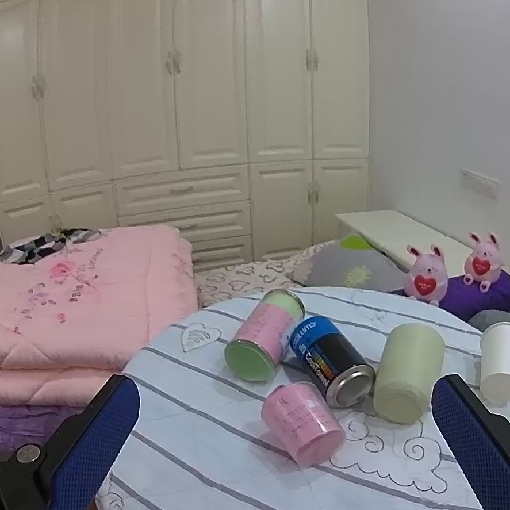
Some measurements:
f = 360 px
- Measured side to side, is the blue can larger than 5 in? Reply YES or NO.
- NO
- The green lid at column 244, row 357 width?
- Around 2.5 in
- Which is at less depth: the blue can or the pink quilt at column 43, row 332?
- The blue can
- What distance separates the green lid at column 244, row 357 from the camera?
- Around 16.3 in
